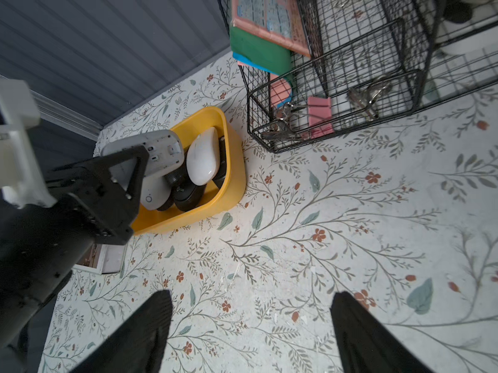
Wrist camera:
Q1. My fingers vs the white mouse at x=203, y=159: how far apart, left to right?
A1. left 7.9cm

Q2. Robot, is the shallow mustard-yellow plastic storage box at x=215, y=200 under 9.5cm from your finger tips? Return a boolean.
A2. false

Q3. How far in front of the end effector tip, along its axis, is the white mouse at x=203, y=159?
A3. 24.1cm

